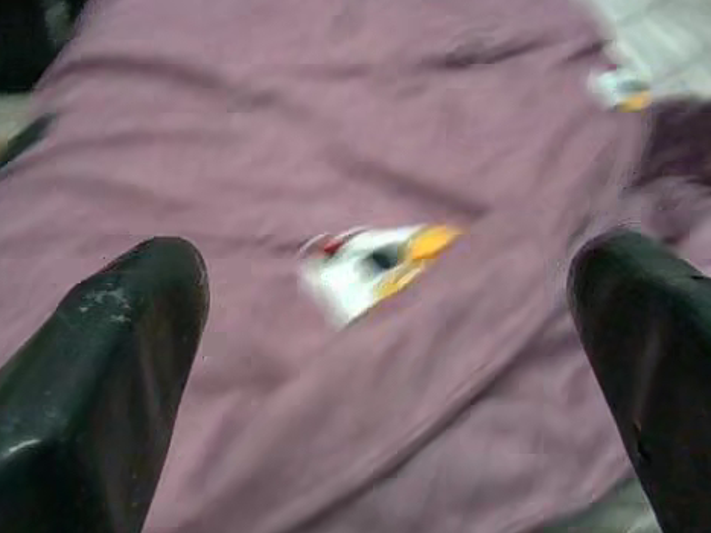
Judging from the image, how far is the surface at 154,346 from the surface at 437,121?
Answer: The distance from the surface at 154,346 to the surface at 437,121 is 38 cm.
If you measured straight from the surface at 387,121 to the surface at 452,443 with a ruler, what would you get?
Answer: The Euclidean distance from the surface at 387,121 to the surface at 452,443 measures 25 cm.
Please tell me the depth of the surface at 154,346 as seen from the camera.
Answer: The surface at 154,346 sits 8 cm from the camera.
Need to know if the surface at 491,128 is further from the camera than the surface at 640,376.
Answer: Yes
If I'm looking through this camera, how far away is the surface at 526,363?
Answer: The depth of the surface at 526,363 is 26 cm.
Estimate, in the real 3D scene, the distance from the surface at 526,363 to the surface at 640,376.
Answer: The surface at 640,376 lies at a distance from the surface at 526,363 of about 18 cm.
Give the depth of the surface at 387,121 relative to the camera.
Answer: The distance from the camera to the surface at 387,121 is 42 cm.
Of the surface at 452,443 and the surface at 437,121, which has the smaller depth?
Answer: Out of the surface at 452,443 and the surface at 437,121, closest to the camera is the surface at 452,443.
